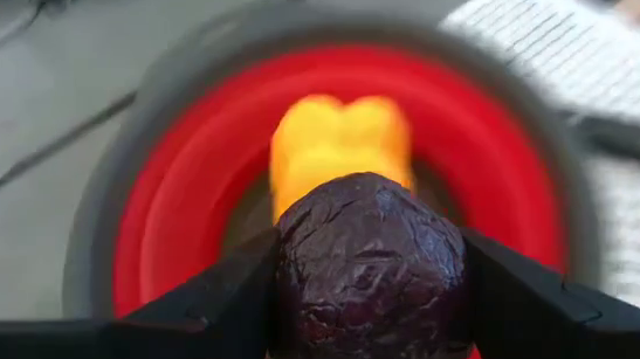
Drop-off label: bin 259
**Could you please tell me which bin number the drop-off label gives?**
Bin 259

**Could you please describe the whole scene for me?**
A gripper with dark fingers holds a wrinkled, dark purple fruit in front of the camera. Behind it, out of focus, is a red bowl with a grey rim and a rounded yellow-orange object inside. The bowl sits on a grey surface, with a white striped item at the upper right and a dark cord-like line on the left.

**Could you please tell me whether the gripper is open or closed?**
Partly open, around an object

**What is the depth value of the red bowl near (173,187) (centimeters)? Just the number.**
18.7

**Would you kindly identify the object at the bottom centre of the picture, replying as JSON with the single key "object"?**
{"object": "wrinkled dark purple fruit"}

**Is the wrinkled dark purple fruit near (370,280) less than 10cm away from where the picture was taken?**
Yes.

